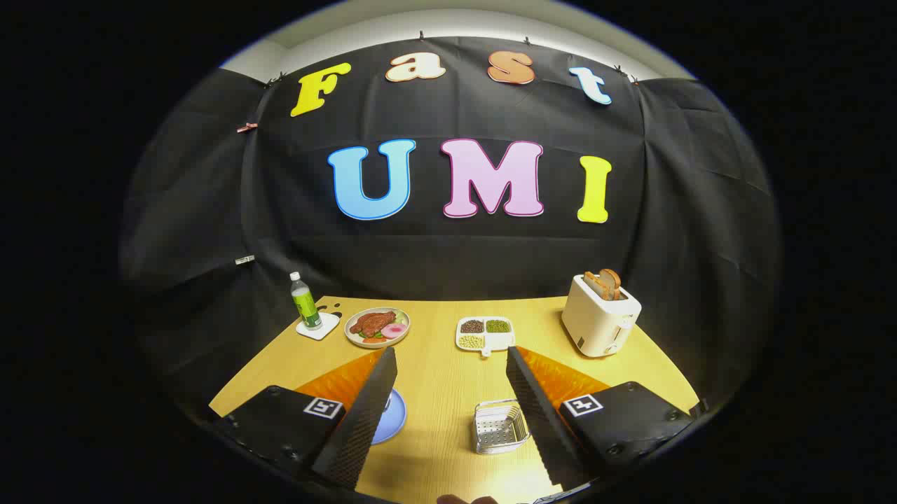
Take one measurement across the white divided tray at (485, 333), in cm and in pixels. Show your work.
Real size ≈ 16.4 cm
Edges: (455, 336), (515, 336)
Apparent size = 515 - 455 = 60 px
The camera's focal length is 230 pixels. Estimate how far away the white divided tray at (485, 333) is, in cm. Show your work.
Depth = focal length * real size / apparent size = 230 * 16.4 / 60 = 62.9 cm
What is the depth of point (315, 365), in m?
0.467
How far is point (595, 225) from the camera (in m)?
0.794
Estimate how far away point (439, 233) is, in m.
0.811
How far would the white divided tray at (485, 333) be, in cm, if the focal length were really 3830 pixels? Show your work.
Depth = focal length * real size / apparent size = 3830 * 16.4 / 60 = 1046.9 cm
